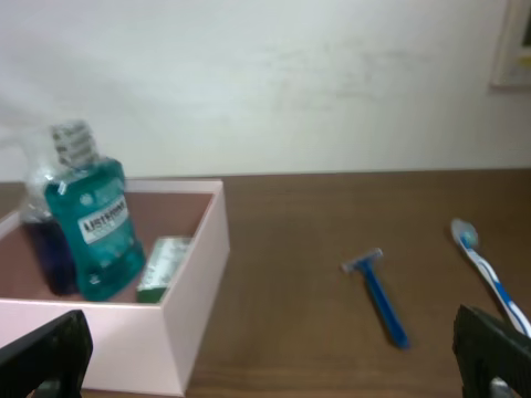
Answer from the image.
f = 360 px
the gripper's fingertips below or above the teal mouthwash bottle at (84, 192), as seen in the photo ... below
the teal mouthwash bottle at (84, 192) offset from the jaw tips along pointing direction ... 8.5 in
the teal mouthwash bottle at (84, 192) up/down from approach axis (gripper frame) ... 2.2 in down
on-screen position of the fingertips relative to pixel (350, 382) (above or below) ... above
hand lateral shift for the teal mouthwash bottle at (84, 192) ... 6.2 in to the left
